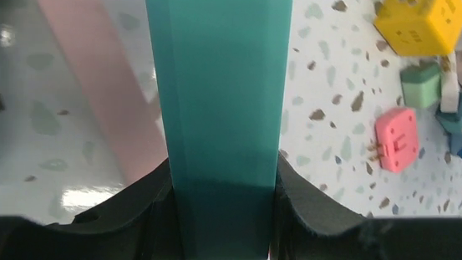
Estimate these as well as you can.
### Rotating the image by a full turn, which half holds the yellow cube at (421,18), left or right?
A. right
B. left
A

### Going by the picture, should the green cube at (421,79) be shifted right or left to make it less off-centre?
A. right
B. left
B

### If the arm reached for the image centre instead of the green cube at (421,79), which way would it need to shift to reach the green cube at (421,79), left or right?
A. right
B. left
A

